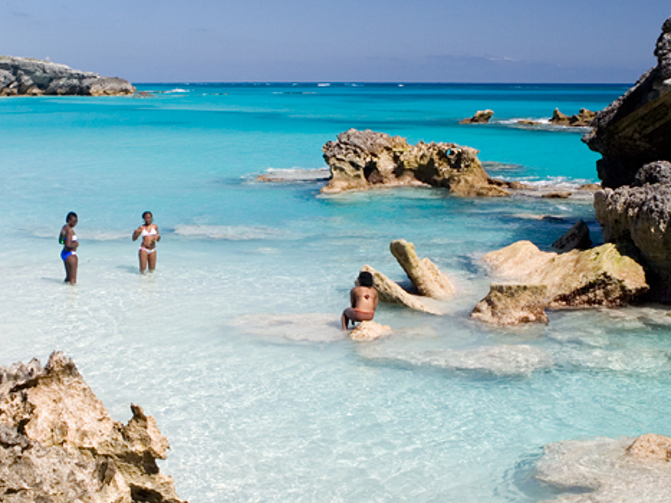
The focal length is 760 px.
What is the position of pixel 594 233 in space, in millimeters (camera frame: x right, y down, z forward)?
(5524, -385, 16074)

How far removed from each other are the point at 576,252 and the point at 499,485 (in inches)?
242

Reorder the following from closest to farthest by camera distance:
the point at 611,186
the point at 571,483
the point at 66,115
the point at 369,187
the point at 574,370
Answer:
the point at 571,483
the point at 574,370
the point at 611,186
the point at 369,187
the point at 66,115

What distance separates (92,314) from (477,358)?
533 cm

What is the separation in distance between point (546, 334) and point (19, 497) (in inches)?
289

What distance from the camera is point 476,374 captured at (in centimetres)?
826

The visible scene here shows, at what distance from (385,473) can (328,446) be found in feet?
2.35

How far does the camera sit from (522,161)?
1231 inches

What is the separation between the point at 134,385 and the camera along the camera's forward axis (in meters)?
8.07

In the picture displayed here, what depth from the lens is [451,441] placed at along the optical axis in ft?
22.6

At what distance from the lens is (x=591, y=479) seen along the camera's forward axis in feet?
18.9

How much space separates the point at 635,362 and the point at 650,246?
2677 millimetres

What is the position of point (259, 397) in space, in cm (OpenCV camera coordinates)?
(-79, 151, 787)

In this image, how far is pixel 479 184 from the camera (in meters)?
21.7

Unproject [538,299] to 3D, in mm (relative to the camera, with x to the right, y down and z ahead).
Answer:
(2654, 630, 9864)

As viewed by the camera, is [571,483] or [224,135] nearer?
[571,483]

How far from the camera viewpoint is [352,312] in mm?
9659

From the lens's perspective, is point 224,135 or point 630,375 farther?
point 224,135

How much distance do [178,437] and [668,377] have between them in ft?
17.2

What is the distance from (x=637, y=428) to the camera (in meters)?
7.04

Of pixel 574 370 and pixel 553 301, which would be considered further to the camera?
pixel 553 301

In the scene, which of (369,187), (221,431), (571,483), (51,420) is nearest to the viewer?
(51,420)

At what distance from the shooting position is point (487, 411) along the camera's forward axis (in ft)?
24.5
